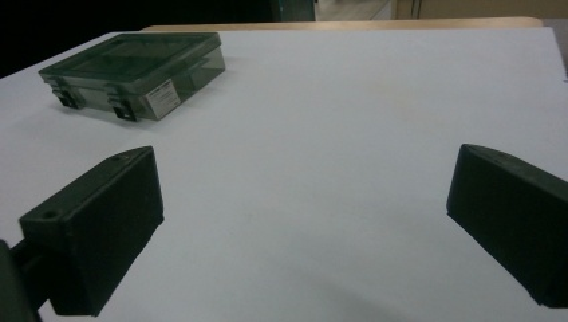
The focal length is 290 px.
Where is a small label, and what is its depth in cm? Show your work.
Position in the image: (162, 97)
Edges: (156, 87), (171, 109)
Apparent size = √((171 - 156)² + (109 - 87)²) = 27 px
Actual size ≈ 2.7 cm
Depth = focal length × actual size / apparent size = 290 × 2.7 / 27 = 29.0 cm
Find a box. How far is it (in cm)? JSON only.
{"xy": [153, 70], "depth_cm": 28.9}
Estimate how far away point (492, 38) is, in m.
0.31
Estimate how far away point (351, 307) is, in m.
0.13
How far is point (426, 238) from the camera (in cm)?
15.1
